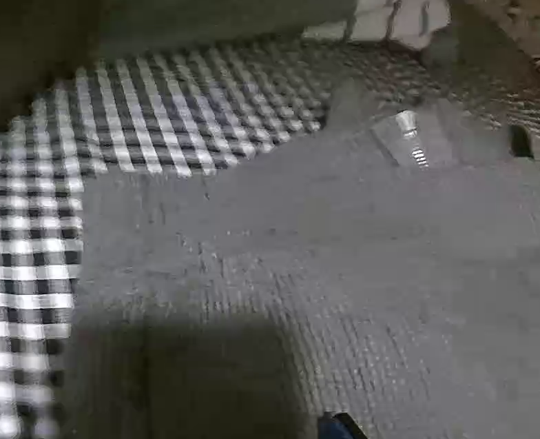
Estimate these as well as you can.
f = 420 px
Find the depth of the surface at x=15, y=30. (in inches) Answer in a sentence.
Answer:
The surface at x=15, y=30 sits 7.8 inches from the camera.
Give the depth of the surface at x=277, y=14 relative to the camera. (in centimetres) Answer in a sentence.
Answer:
In this image, the depth of the surface at x=277, y=14 is roughly 34.6 centimetres.
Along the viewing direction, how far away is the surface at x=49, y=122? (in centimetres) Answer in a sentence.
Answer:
The z-distance from the camera to the surface at x=49, y=122 is 22.8 centimetres.
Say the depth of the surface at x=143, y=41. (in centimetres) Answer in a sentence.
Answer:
The estimated depth of the surface at x=143, y=41 from the camera is 28.8 centimetres.
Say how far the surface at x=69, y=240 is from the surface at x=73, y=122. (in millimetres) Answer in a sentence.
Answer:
A string stretched from the surface at x=69, y=240 to the surface at x=73, y=122 would measure 92 millimetres.
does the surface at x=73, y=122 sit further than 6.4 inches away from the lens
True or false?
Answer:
true
